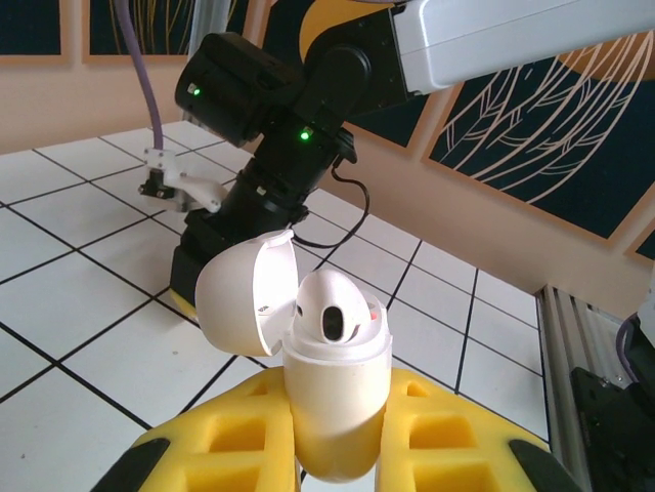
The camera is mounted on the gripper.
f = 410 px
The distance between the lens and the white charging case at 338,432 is 7.1 cm.
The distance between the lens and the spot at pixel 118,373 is 31.2 cm.
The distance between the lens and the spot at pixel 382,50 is 25.3 cm.
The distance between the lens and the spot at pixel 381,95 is 26.6 cm.
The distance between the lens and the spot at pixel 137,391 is 30.7 cm.
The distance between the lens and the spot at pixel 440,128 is 66.2 cm.
